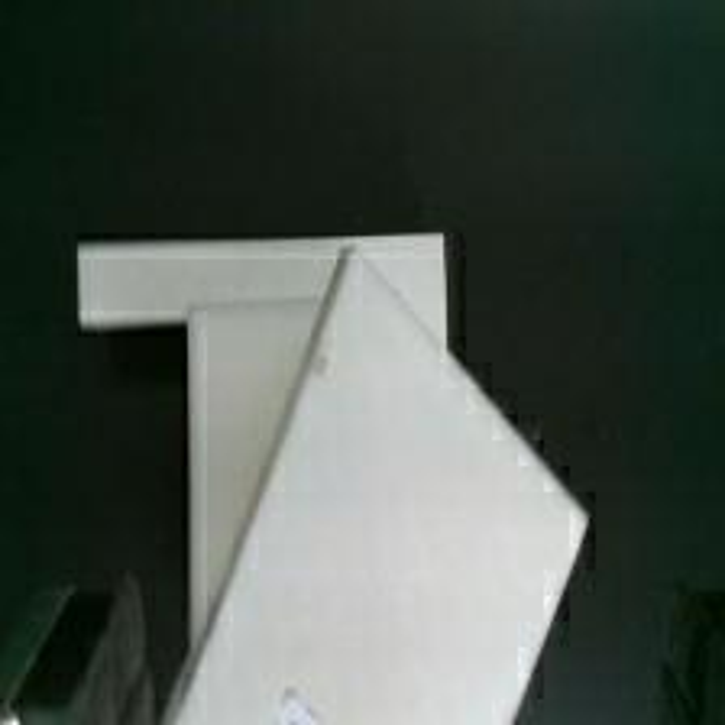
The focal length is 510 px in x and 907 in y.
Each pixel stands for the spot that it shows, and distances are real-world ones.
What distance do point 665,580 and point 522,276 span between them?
0.437ft

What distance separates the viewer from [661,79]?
301mm

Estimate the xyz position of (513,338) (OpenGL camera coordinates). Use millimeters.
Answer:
(82, 6, -289)

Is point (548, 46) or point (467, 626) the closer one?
point (467, 626)

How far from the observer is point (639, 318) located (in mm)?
299

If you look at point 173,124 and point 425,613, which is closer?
point 425,613

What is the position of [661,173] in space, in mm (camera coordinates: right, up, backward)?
(172, 61, -301)

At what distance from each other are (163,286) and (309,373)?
16.5cm

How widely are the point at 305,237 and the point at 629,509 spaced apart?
0.675 ft

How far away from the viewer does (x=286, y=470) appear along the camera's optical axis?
0.095 metres

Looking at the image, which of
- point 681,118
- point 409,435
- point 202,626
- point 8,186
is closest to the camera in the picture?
point 409,435

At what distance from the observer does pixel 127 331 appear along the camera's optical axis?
0.857 feet

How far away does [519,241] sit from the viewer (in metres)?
0.289

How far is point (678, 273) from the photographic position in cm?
30.3

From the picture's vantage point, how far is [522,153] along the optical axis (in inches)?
11.39

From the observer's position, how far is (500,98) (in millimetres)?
288

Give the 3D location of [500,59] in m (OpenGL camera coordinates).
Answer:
(0.074, 0.094, -0.287)

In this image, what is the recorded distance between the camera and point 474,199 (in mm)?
286

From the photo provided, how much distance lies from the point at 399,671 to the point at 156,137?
22.2 centimetres

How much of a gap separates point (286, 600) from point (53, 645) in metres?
0.040

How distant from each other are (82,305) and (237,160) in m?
0.084

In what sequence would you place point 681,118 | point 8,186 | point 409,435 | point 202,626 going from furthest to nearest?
point 681,118
point 8,186
point 202,626
point 409,435

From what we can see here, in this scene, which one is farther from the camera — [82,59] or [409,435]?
[82,59]
